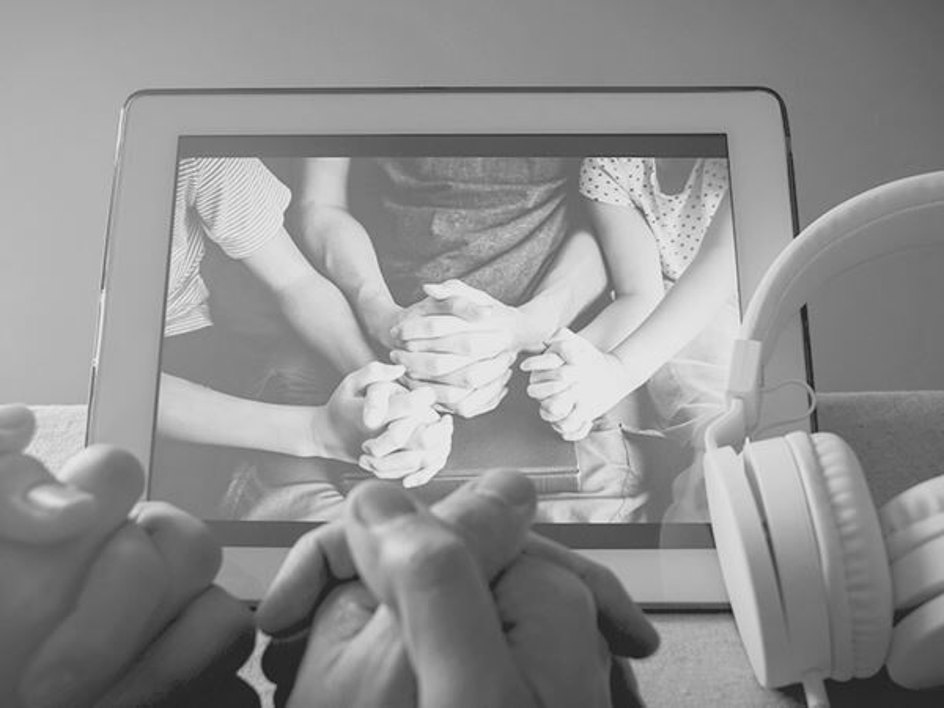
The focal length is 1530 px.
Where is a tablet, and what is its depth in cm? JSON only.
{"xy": [485, 290], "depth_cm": 56.9}
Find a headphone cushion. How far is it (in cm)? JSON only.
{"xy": [858, 553], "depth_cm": 39.9}
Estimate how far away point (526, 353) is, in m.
0.555
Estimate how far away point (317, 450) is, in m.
0.549
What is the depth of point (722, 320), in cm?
56.2
